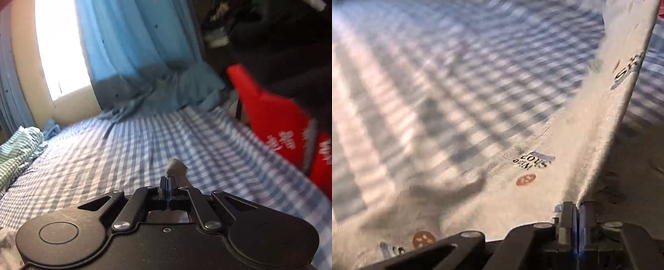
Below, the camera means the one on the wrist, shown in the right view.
### please estimate depth for the spot at 633,258
Approx. 7.5 centimetres

### So how far away from us is the spot at 350,97 in this picture?
Approx. 42.6 centimetres

### Along the viewing direction, how far away is the blue-and-white checked bed sheet located at 417,71?
Approx. 46.7 centimetres

